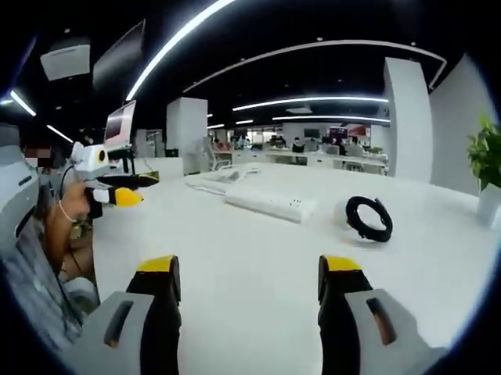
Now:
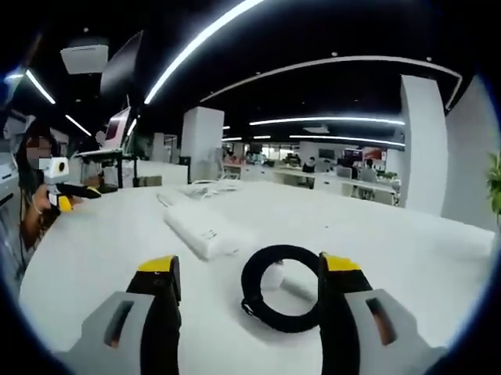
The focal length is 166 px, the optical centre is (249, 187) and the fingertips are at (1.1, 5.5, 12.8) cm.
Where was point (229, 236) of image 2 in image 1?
[305, 203]
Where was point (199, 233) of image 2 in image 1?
[284, 205]
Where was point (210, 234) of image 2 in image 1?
[296, 203]
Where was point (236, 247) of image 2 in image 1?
[311, 211]
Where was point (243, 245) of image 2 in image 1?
[314, 210]
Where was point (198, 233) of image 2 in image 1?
[283, 205]
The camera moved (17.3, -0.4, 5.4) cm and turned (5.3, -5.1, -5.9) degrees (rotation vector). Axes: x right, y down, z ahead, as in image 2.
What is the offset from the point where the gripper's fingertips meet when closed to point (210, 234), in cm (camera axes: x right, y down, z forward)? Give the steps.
In image 1: (296, 203)
Lens distortion: small
Without the rotation = (296, 203) rotated by (-5.3, 5.1, 5.9) degrees = (310, 225)
Disparity in x = 310 − 210 = 100 px
Pixels from centre = 310 − 249 = 61 px
Depth = (focal length × move right − pixels from centre × move ahead) ÷ disparity = (166 × 17.3 − 61 × 5.4) ÷ 100 = (2871.8 − 329.4) ÷ 100 = 2542.4 ÷ 100 = 25.4 cm
Right of the camera ≈ -6.2 cm
Down from the camera ≈ 7.6 cm
From the fingertips = (right, down, depth) − fingertips = (-6.2, 7.6, 25.4) − (1.1, 5.5, 12.8) = (-7.3, 2.1, 12.6) cm
Would closing now pinch that exact spot? no
